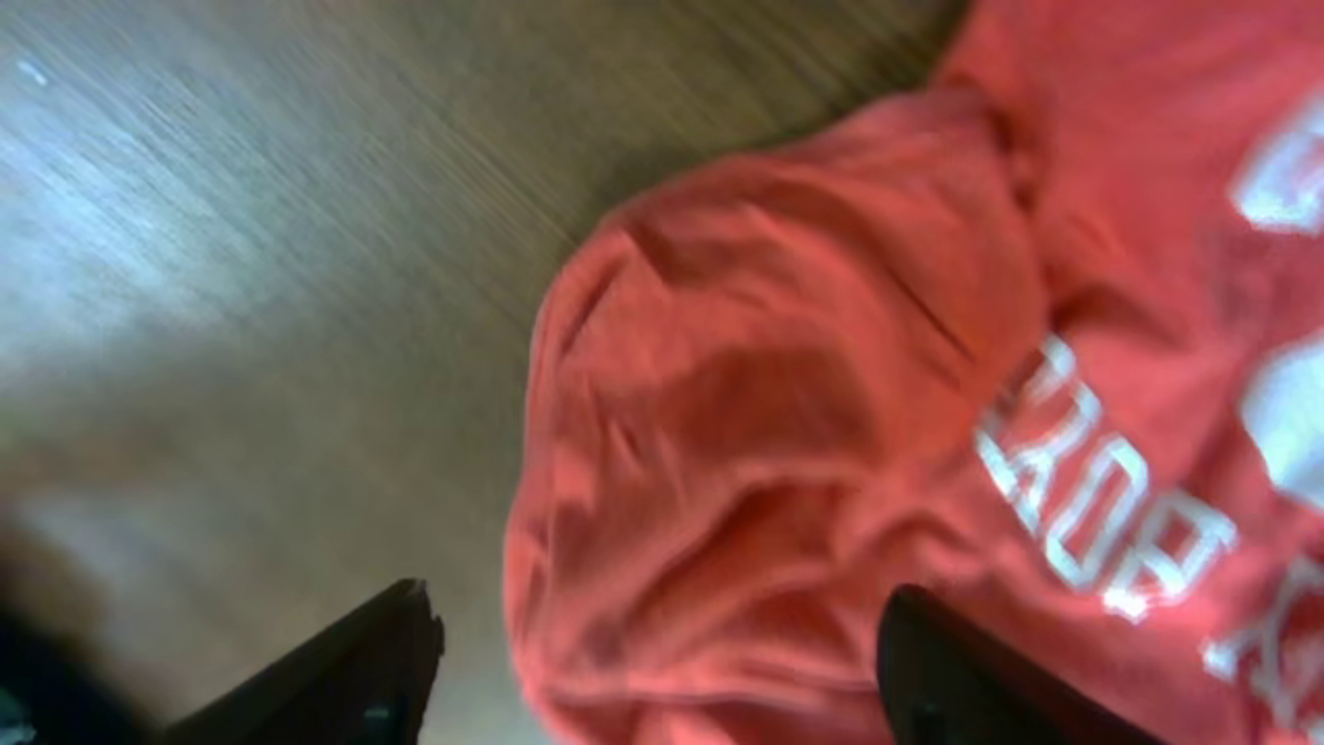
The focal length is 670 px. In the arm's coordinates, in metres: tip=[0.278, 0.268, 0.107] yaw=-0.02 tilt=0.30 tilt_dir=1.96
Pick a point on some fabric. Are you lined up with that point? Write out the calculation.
Fabric: pixel (931, 344)
Where the gripper would land: (701, 434)
Offset right in the picture ≈ 0.062 m
Offset up in the picture ≈ 0.028 m
Picture right, in the arm's axes = (cos(yaw), sin(yaw)) = (cos(-0.02), sin(-0.02)) = (1.000, -0.020)
Picture up, in the arm's axes = (-sin(yaw), cos(yaw)) = (0.020, 1.000)
Move = offset right * picture right + offset up * picture up = 0.062 * (1.000, -0.020) + 0.028 * (0.020, 1.000) = (0.063, 0.027) m
New position = tip + move = (0.278, 0.268) + (0.063, 0.027) = (0.341, 0.295) m
Distance to move = sqrt(0.063^2 + 0.027^2) = 0.069 m
Lined up (within 0.02 m)? 0.069 >= 0.02, so no
